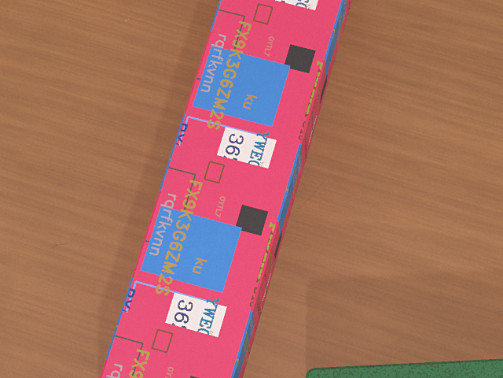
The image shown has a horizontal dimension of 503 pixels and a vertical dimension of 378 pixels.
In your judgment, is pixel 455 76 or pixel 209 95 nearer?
pixel 209 95

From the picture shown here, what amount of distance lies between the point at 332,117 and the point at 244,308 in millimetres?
96

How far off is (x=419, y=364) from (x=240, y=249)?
0.074 meters

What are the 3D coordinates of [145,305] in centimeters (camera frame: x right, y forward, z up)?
(-3.7, 55.2, -4.1)

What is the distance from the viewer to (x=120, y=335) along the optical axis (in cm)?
54.9

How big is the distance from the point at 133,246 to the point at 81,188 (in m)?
0.031

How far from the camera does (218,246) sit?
558mm

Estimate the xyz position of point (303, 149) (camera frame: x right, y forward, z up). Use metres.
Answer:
(0.019, 0.582, 0.015)

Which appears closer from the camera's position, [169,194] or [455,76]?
[169,194]

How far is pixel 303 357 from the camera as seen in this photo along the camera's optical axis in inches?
22.86

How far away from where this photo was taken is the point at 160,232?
0.560 metres

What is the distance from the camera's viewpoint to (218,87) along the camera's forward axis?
576mm

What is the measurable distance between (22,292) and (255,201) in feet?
0.322

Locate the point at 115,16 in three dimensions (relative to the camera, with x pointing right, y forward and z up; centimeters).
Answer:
(-5.4, 62.5, 6.8)

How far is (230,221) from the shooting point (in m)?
0.561

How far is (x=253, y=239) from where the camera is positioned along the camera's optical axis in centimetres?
55.8

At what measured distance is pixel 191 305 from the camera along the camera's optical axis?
552mm

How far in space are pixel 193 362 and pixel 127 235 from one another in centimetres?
7.2

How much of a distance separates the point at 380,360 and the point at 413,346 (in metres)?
0.014

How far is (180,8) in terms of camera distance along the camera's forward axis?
24.61 inches
